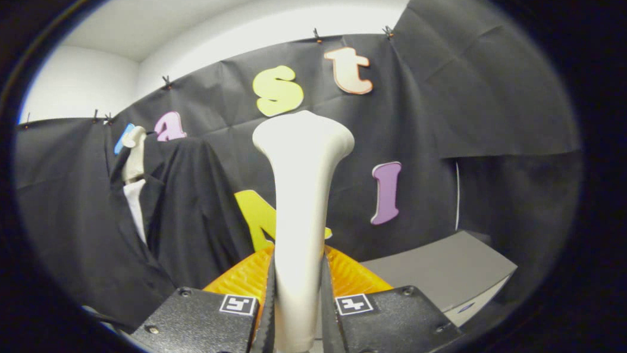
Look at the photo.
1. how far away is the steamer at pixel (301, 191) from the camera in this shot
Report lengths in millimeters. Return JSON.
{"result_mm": 131}
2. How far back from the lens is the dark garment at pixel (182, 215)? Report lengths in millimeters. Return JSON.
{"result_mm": 289}
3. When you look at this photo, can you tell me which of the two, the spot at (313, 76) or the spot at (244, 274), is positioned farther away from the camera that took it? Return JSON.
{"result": "spot at (313, 76)"}
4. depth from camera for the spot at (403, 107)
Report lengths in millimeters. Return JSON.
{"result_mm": 667}
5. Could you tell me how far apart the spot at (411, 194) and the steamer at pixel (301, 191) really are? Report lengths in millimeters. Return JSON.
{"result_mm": 726}
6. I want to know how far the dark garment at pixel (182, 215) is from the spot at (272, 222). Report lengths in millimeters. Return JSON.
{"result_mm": 429}
